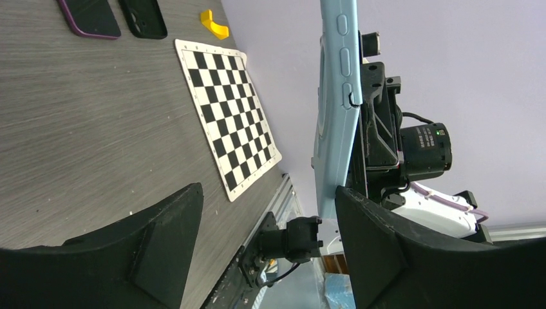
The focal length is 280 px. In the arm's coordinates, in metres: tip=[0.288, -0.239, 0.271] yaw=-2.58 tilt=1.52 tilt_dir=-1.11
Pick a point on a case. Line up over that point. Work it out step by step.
Case: at (335, 129)
Going straight down, the gripper lands at: (17, 249)
Error right in the image ≈ -0.017 m (measured in the arm's xy plane; from this camera angle, the point appears right of the landing spot)
Error up in the image ≈ 0.012 m
Image right, in the arm's axes = (cos(yaw), sin(yaw)) = (cos(-2.58), sin(-2.58)) = (-0.846, -0.533)
Image up, in the arm's axes = (-sin(yaw), cos(yaw)) = (0.533, -0.846)
Move = error right × image right + error up × image up = -0.017 × (-0.846, -0.533) + 0.012 × (0.533, -0.846) = (0.021, -0.001) m
Goal = tip + move = (0.288, -0.239) + (0.021, -0.001) = (0.309, -0.240) m
Length of the move = √(0.021² + (-0.001)²) = 0.021 m
Lined up before moving (within 0.02 m)? 0.021 ≥ 0.02, so no
